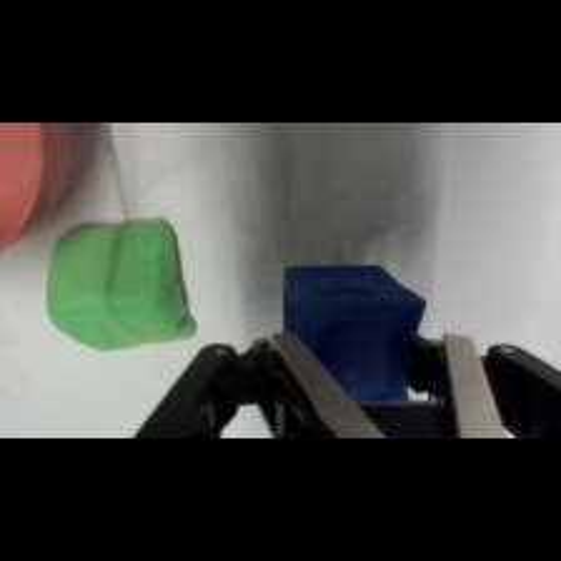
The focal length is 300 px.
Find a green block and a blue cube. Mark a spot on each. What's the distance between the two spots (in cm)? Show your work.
Green block: pixel (113, 286), depth ≈ 19.1 cm
Blue cube: pixel (364, 326), depth ≈ 12.9 cm
Gap in the image plane ≈ 14.2 cm
Depth gap = 19.1 - 12.9 = 6.2 cm
Straight-line distance = √(gap in the image plane² + depth gap²) = √(14.2² + 6.2²) = 15.5 cm
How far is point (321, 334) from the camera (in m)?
0.129
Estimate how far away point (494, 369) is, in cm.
10.8
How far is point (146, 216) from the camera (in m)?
0.216
